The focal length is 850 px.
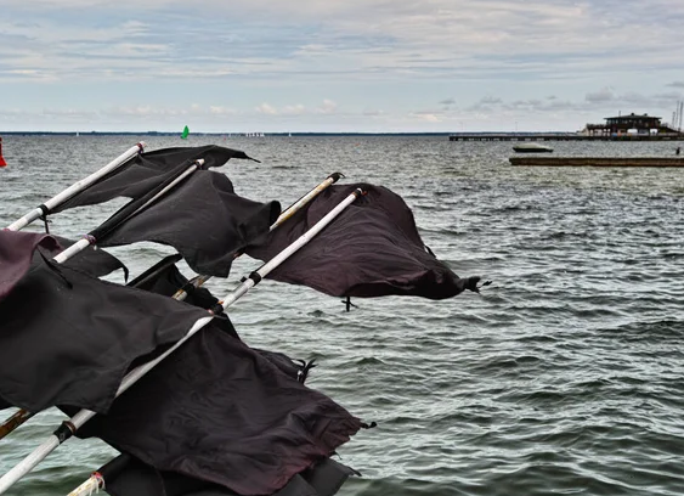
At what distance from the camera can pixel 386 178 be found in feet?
248

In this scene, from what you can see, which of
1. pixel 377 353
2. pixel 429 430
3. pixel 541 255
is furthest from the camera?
pixel 541 255

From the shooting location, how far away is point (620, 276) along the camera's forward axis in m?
23.2

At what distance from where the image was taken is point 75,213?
42225mm

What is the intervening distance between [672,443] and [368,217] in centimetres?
623

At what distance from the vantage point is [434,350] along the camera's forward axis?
15.4 meters

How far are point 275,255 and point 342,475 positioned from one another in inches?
86.6

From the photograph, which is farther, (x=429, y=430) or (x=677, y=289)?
(x=677, y=289)

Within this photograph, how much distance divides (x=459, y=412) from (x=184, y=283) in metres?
5.88

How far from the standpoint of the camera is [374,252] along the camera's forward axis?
21.6ft

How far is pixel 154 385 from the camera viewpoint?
17.9 ft

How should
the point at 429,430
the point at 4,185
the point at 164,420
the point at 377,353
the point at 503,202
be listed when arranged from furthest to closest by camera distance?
the point at 4,185 → the point at 503,202 → the point at 377,353 → the point at 429,430 → the point at 164,420

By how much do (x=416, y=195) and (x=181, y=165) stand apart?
158 feet

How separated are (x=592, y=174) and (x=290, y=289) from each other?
59550 millimetres

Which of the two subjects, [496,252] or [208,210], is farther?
[496,252]

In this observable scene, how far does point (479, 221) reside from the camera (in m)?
37.7

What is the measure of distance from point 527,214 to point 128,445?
125 feet

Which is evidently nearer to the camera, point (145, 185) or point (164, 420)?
point (164, 420)

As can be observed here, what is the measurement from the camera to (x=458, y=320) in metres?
17.8

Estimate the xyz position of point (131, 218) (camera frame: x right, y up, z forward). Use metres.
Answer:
(-1.67, 0.24, 6.77)

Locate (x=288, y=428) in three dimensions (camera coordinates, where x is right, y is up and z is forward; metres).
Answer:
(-0.33, -1.13, 5.33)

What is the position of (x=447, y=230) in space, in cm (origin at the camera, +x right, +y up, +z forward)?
(426, 71, 3417)

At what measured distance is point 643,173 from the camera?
77298 millimetres
